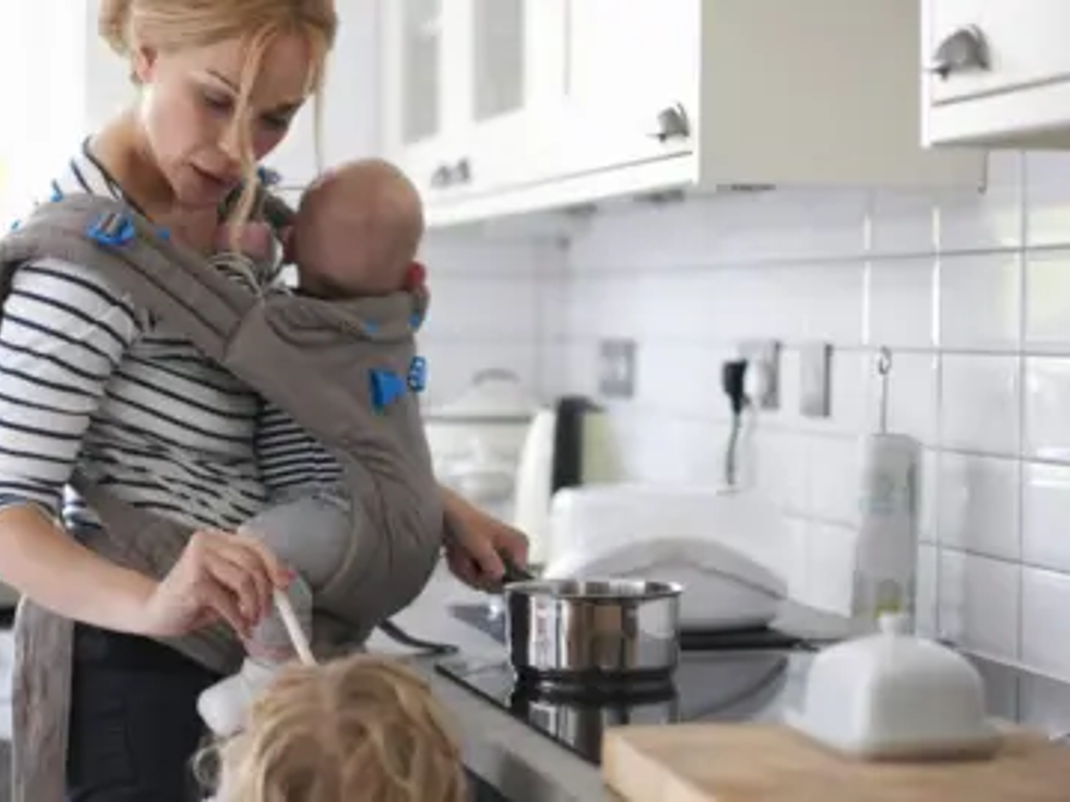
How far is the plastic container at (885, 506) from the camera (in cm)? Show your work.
Endpoints: (886, 346), (870, 627)
Actual span: about 29.8 cm
Span in the image = sqrt((886 - 870)^2 + (627 - 346)^2) = 281 px
Focal length: about 2010 px
Depth = focal length * actual span / span in the image = 2010 * 29.8 / 281 = 213.2 cm
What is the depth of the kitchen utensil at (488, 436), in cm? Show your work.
Endpoints: (485, 368), (485, 506)
Actual span: about 22.0 cm
Span in the image = 506 - 368 = 138 px
Depth = focal length * actual span / span in the image = 2010 * 22.0 / 138 = 320.4 cm
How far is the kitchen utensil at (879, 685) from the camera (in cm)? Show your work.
Endpoints: (787, 722), (991, 723)
Actual span: about 13.5 cm
Span in the image = sqrt((991 - 787)^2 + (723 - 722)^2) = 204 px
Depth = focal length * actual span / span in the image = 2010 * 13.5 / 204 = 133.0 cm
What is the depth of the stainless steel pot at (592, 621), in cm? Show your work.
Endpoints: (504, 616), (679, 633)
Actual span: about 15.3 cm
Span in the image = sqrt((679 - 504)^2 + (633 - 616)^2) = 176 px
Depth = focal length * actual span / span in the image = 2010 * 15.3 / 176 = 174.7 cm
